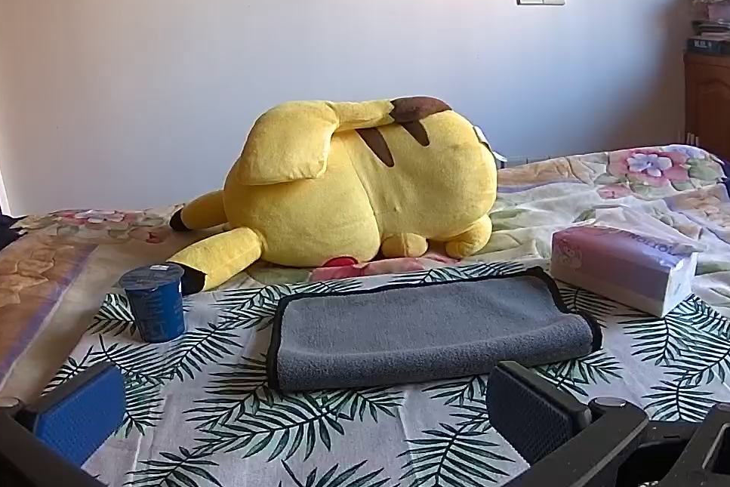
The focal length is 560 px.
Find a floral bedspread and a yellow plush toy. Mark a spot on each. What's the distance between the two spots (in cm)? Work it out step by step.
Floral bedspread: pixel (41, 305), depth ≈ 64.4 cm
Yellow plush toy: pixel (323, 182), depth ≈ 71.7 cm
Difference across the image ≈ 38.4 cm
Depth difference = 71.7 - 64.4 = 7.3 cm
Distance = √(difference across the image² + depth difference²) = √(38.4² + 7.3²) = 39.1 cm
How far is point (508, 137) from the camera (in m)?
1.73
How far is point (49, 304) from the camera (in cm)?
65.2
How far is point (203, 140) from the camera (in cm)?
174.6
